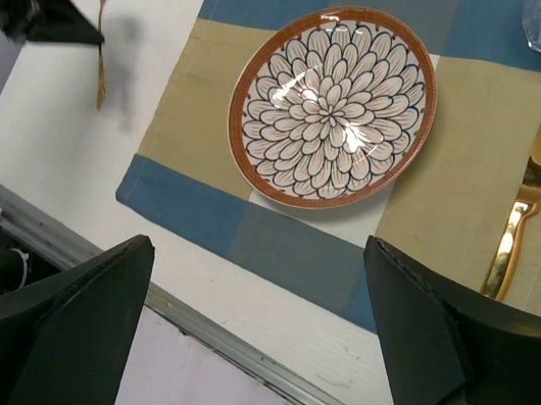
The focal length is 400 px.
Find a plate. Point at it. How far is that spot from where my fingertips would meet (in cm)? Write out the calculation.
Where the fingertips would meet: pixel (257, 245), depth ≈ 14.9 cm
Plate: pixel (332, 108), depth ≈ 40.5 cm
Forward = object depth − fingertip depth = 40.5 − 14.9 = 25.6 cm
Right of the fingertips ≈ 6.4 cm
Down from the fingertips ≈ -11.0 cm
Straight-line distance = √(forward² + right² + down²) = √(25.6² + 6.4² + (-11.0)²) = 28.6 cm
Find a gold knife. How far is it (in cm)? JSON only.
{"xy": [527, 205], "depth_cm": 31.8}
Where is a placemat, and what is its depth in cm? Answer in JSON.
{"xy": [443, 212], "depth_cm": 34.3}
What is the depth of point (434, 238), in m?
0.342
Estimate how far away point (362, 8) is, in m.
0.387
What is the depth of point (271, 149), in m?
0.420
